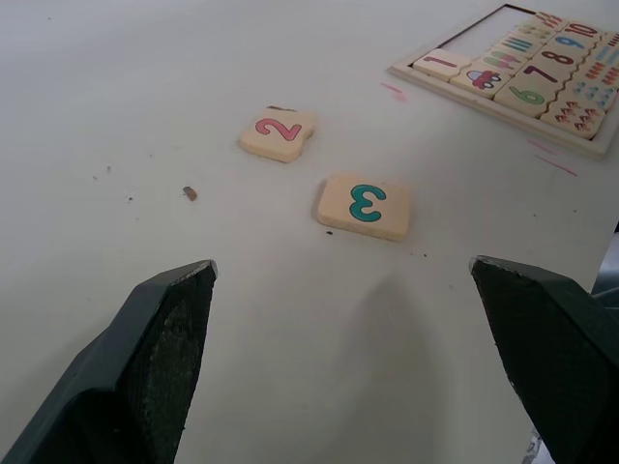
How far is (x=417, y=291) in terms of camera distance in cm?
13.1

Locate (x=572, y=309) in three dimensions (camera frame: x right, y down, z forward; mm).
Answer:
(46, 14, 67)

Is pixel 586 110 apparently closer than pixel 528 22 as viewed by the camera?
Yes

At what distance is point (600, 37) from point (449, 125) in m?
0.206

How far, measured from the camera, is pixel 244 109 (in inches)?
7.76

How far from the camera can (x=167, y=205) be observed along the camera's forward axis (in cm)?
14.8

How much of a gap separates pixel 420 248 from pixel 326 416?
0.071 metres

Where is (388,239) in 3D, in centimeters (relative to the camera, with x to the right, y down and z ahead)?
(2.9, 0.3, 14.5)

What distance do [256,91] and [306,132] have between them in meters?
0.049

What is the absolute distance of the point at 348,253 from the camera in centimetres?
14.0

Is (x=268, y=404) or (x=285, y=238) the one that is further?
(x=285, y=238)

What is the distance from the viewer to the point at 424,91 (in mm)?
225

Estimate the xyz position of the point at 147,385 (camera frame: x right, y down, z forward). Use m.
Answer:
(-0.026, 0.025, 0.061)

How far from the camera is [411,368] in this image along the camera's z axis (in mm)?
113

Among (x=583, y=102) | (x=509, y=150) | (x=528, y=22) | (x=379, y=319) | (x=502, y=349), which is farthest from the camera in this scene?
(x=528, y=22)

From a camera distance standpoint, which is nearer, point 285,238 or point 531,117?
point 285,238

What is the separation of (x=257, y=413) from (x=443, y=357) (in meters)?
0.058

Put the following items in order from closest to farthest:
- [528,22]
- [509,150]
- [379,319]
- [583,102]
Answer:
[379,319], [509,150], [583,102], [528,22]

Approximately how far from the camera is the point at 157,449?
6.3 centimetres

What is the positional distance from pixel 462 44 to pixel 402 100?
101 mm

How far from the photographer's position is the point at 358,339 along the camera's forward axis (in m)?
0.117

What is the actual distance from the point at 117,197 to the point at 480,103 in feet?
0.636

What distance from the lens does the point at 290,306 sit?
123 mm
